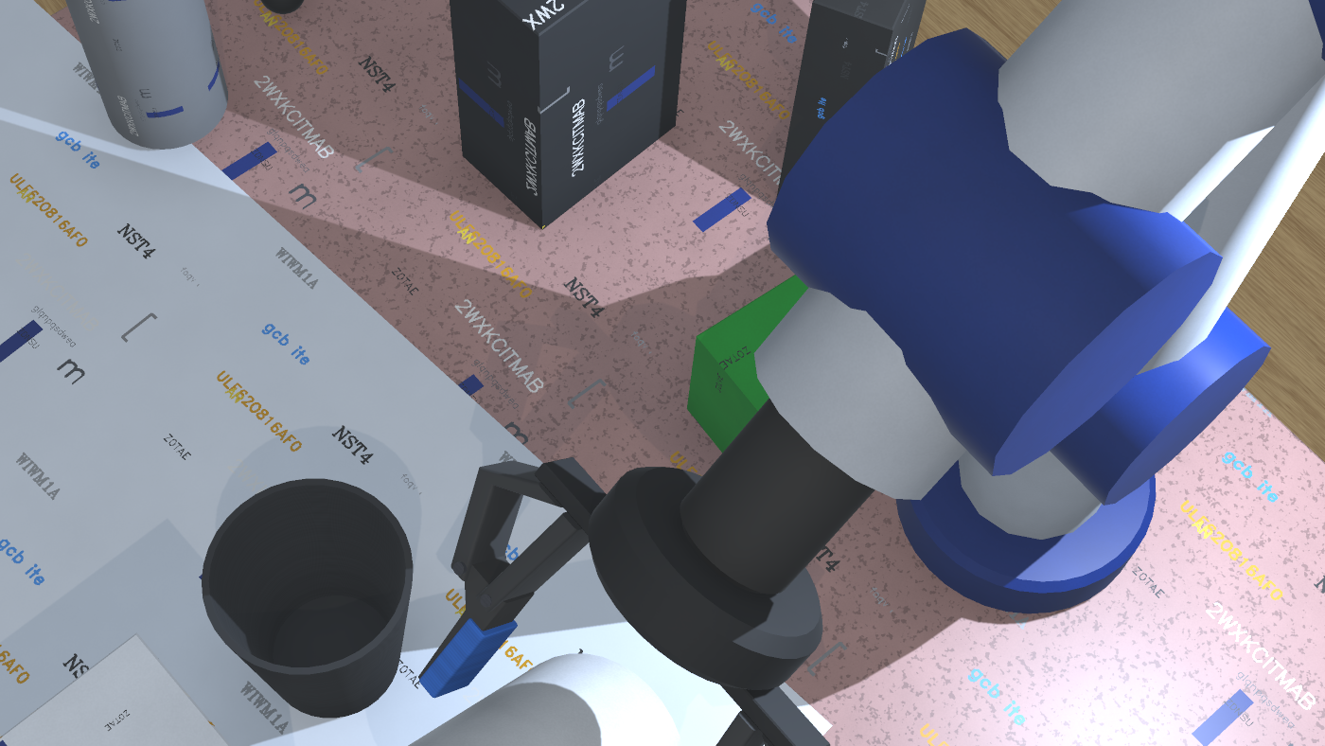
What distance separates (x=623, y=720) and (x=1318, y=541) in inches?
16.07

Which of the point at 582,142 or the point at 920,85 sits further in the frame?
the point at 582,142

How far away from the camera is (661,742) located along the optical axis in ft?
2.232

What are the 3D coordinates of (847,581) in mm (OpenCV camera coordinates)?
(87, 98, 888)

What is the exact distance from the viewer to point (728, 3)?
1042mm

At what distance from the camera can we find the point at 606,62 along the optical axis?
0.891 meters

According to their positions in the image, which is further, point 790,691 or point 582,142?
point 582,142

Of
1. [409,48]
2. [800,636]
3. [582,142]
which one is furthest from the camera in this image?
[409,48]

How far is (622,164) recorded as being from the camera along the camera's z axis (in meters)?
0.985

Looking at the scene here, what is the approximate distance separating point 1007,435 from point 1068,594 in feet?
1.188

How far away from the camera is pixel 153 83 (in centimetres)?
92.4

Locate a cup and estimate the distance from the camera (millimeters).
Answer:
[312,593], 862 millimeters

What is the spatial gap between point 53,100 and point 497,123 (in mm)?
249

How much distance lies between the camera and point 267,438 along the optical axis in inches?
35.73

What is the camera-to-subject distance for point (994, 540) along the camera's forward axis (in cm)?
86.3

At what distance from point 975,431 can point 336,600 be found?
1.380 feet

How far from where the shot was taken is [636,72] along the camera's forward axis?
922 millimetres

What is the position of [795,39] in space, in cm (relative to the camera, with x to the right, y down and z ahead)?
(7.3, -18.2, 103.3)
